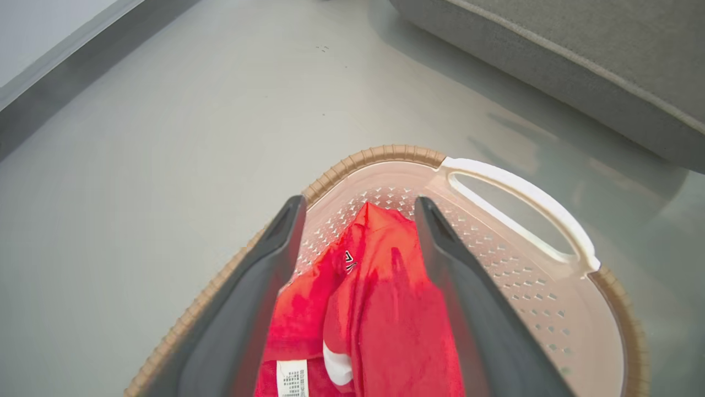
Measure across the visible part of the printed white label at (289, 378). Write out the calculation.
Actual size ≈ 2.6 cm
Opposite edges: (276, 379), (307, 378)
Size in the image = sqrt((307 - 276)^2 + (379 - 378)^2) = 31 px
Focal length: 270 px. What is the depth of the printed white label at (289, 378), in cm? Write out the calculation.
Depth = focal length * actual size / size in the image = 270 * 2.6 / 31 = 22.6 cm
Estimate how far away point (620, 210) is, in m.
0.340
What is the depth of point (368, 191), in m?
0.229
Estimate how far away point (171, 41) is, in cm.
45.1
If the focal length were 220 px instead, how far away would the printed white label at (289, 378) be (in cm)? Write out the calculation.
Depth = focal length * actual size / size in the image = 220 * 2.6 / 31 = 18.5 cm
